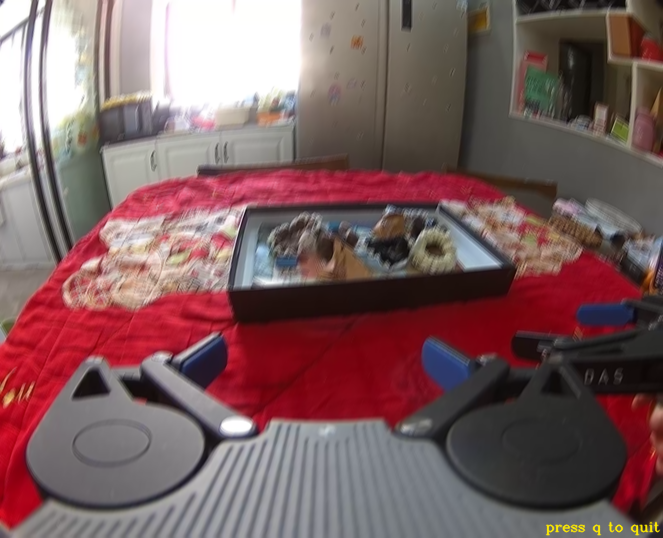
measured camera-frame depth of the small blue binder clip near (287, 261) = 14.5 in.
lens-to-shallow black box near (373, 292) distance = 11.6 in.
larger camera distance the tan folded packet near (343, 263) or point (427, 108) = Point (427, 108).
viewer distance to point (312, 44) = 48.4 in.
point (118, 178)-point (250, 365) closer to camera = Point (250, 365).
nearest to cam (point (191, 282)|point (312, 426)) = Point (312, 426).
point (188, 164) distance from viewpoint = 70.2 in.
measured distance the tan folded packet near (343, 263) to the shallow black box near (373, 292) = 2.1 in.
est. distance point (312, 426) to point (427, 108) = 68.2 in.
